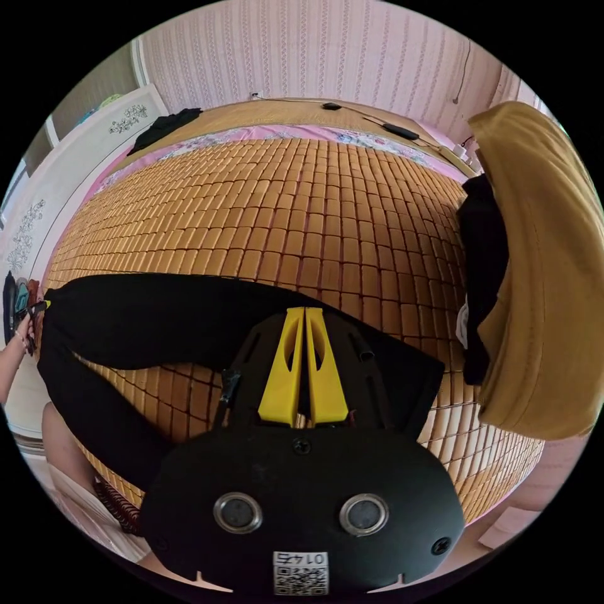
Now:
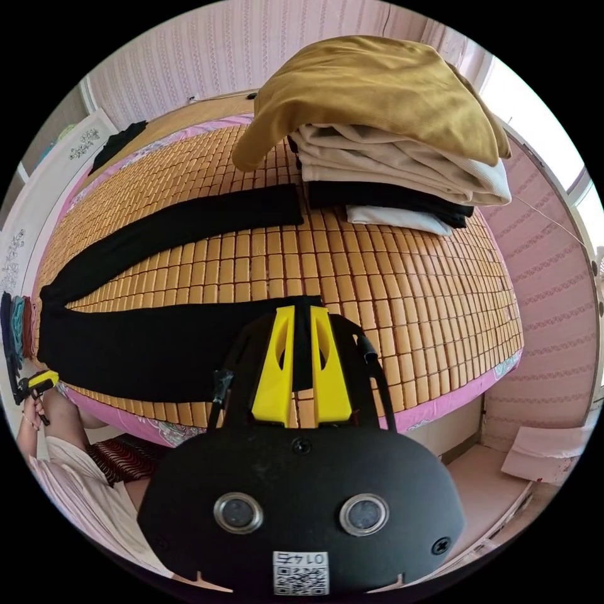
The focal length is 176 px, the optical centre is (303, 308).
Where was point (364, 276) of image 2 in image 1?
[471, 454]
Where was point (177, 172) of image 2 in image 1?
[235, 196]
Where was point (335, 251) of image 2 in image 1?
[460, 431]
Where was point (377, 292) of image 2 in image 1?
[473, 467]
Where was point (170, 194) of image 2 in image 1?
[222, 244]
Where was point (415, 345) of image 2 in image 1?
[474, 499]
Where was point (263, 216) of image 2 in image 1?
[401, 373]
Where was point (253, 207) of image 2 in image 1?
[386, 349]
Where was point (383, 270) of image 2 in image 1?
[486, 443]
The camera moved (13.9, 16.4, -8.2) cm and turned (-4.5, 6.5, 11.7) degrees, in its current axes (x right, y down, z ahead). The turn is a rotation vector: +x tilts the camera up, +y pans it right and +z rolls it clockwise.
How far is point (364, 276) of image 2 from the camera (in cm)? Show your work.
Match in image 1: (471, 454)
Lens distortion: too large to triangulate
Depth ≈ 22.0 cm
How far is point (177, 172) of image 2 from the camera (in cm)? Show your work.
Match in image 1: (235, 196)
Lens distortion: too large to triangulate
Depth ≈ 27.4 cm
